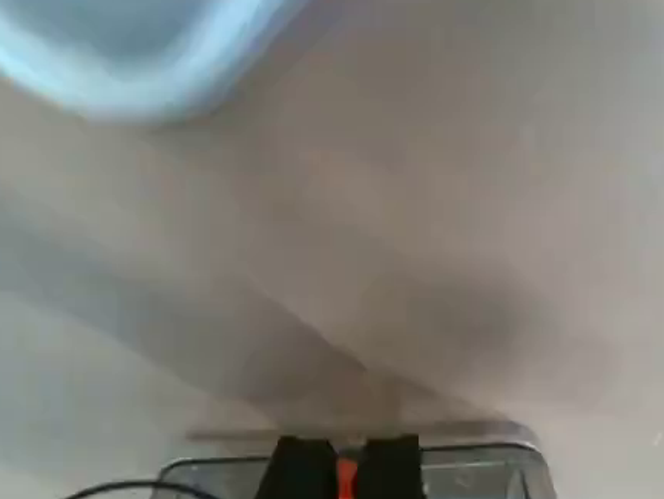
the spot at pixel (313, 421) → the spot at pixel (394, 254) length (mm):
73
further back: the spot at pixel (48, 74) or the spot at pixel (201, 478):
spot at pixel (201, 478)
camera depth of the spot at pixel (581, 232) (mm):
143
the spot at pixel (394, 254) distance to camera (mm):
150
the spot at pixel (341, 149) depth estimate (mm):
133
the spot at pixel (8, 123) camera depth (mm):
134
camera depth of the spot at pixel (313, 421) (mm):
192
